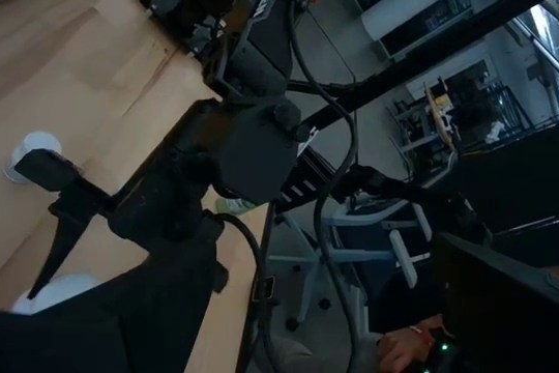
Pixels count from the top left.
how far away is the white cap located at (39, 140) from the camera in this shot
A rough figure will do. 35 centimetres
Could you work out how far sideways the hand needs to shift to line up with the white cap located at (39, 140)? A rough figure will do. left: 28 centimetres
